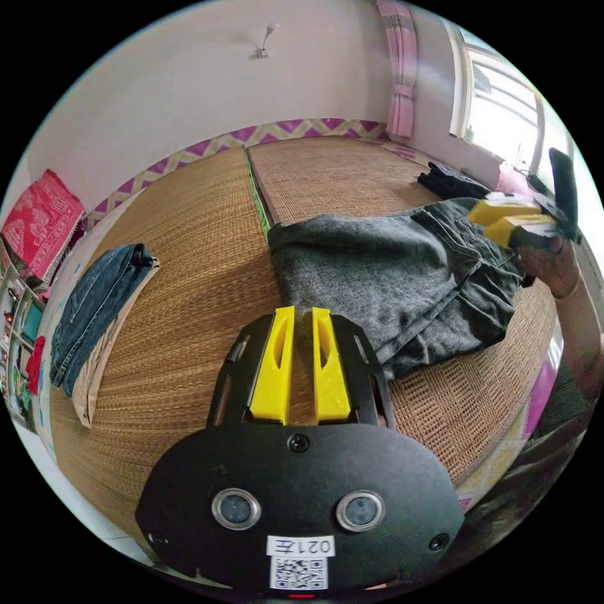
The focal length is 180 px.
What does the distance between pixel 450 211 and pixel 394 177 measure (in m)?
0.465

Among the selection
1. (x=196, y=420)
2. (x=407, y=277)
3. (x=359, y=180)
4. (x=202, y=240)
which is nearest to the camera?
(x=196, y=420)

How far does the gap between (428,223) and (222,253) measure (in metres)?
0.576

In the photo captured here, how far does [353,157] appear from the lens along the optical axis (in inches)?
37.37

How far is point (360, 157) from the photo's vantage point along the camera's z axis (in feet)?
3.125

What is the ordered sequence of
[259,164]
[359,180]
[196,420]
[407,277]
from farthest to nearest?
[259,164], [359,180], [407,277], [196,420]

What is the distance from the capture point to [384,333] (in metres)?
0.261

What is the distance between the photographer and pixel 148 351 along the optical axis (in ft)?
0.942

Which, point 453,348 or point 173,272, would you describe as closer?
point 453,348

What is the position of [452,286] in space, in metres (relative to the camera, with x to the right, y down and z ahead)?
(0.328, -0.050, 0.310)

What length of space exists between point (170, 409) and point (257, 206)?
62.4 centimetres

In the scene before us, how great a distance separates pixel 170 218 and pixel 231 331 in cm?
73.7

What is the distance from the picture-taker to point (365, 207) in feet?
1.696

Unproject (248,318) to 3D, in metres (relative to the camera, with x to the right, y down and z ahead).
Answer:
(-0.107, 0.017, 0.322)

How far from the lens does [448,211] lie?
0.433m

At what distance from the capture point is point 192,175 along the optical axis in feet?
3.348

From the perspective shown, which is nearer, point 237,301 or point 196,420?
point 196,420

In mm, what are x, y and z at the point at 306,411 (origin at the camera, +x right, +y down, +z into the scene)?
(3, 155, 241)

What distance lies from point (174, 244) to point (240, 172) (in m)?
0.700

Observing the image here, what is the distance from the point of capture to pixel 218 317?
1.056 feet

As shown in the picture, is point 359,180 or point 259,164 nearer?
point 359,180

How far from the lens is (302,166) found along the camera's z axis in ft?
2.706

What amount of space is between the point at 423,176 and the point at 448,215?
0.472 m
